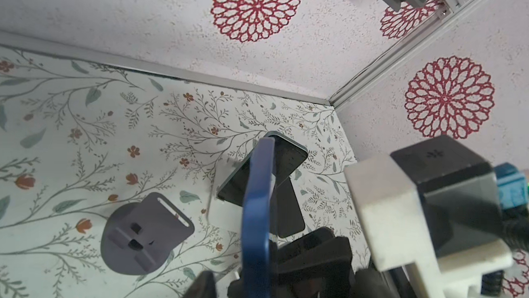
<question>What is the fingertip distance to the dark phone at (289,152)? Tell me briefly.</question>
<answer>The Euclidean distance from the gripper fingertips to the dark phone at (289,152) is 28.1 centimetres.</answer>
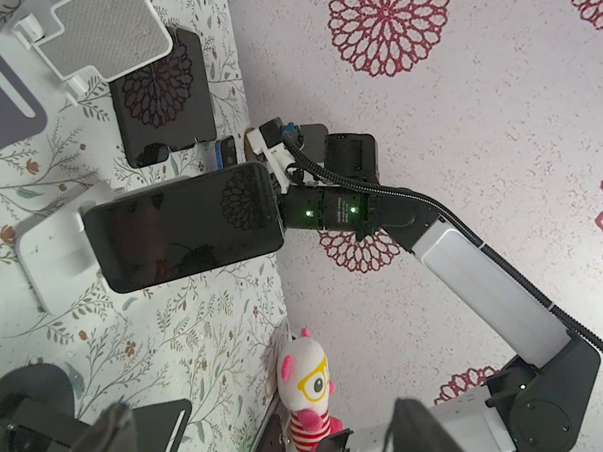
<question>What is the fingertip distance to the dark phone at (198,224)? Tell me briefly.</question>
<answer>The Euclidean distance from the gripper fingertips to the dark phone at (198,224) is 23.6 centimetres.</answer>
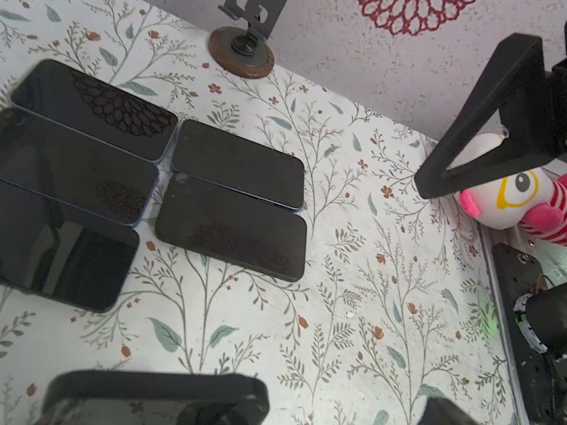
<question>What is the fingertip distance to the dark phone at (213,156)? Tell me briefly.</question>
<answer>The Euclidean distance from the gripper fingertips to the dark phone at (213,156) is 31.0 centimetres.</answer>
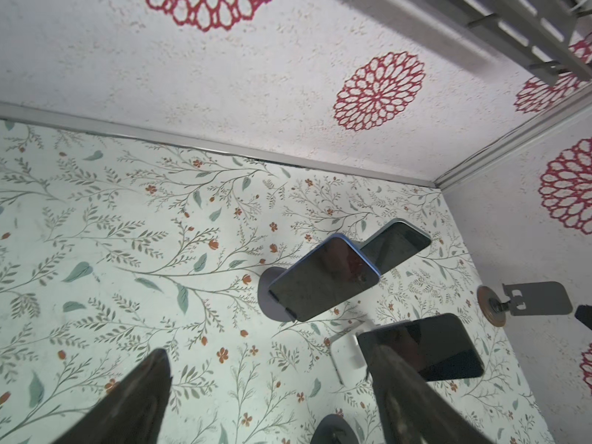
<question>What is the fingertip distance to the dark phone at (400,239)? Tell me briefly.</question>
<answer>The Euclidean distance from the gripper fingertips to the dark phone at (400,239) is 33.4 centimetres.</answer>
